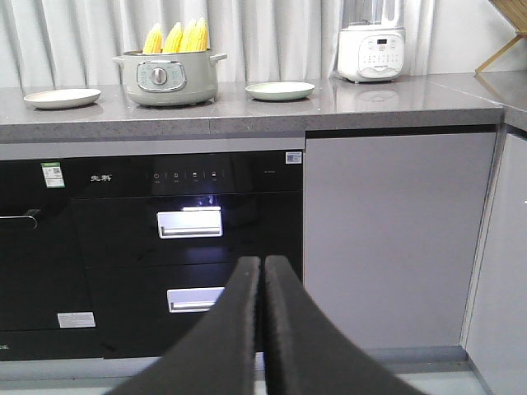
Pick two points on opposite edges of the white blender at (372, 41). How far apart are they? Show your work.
Actual size ~ 21.4 cm
Opposite edges: (339, 41), (403, 41)
Size in pixels = 403 - 339 = 64 px
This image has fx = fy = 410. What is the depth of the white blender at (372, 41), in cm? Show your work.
Depth = focal length * actual size / size in pixels = 410 * 21.4 / 64 = 137.1 cm
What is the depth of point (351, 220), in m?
1.076
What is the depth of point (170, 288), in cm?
115.9
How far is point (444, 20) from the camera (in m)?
1.489
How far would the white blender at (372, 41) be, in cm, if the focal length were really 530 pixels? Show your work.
Depth = focal length * actual size / size in pixels = 530 * 21.4 / 64 = 177.2 cm
